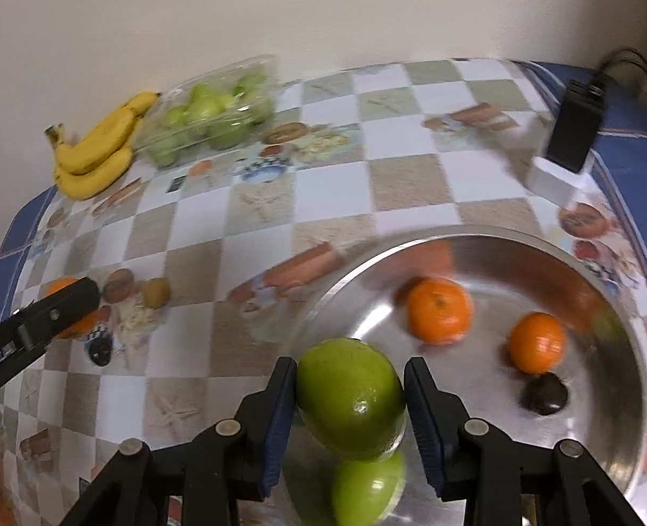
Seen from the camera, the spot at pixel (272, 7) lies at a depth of 12.6in.
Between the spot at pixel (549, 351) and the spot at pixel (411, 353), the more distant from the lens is the spot at pixel (411, 353).
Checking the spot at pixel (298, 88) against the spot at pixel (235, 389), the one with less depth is the spot at pixel (235, 389).
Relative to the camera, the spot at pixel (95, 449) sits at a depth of 8.4in.
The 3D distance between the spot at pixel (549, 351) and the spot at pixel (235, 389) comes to 8.2in.
